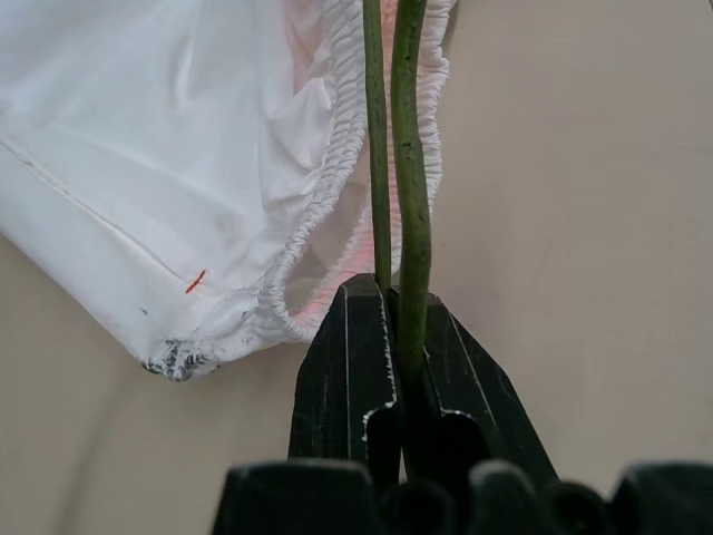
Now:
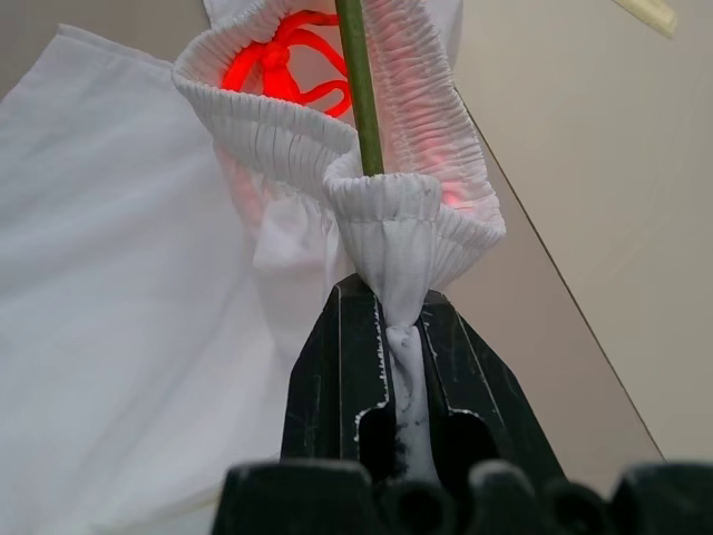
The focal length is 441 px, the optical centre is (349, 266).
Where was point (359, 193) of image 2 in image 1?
moved
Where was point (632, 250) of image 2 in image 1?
out of view
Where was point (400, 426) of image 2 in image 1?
on the gripper
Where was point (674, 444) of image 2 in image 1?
out of view
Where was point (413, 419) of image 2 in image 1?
moved
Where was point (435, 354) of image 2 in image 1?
on the gripper
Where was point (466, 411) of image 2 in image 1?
on the gripper
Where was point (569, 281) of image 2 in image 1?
out of view
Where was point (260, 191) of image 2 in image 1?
moved
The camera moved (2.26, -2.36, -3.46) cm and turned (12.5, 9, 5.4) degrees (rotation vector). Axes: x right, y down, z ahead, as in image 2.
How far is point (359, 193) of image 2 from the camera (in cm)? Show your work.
Match in image 1: it moved, so can't triangulate
Depth by eye: about 7.3 cm
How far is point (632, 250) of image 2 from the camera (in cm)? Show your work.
Match in image 1: out of view, so can't triangulate
Depth by eye: about 33.6 cm
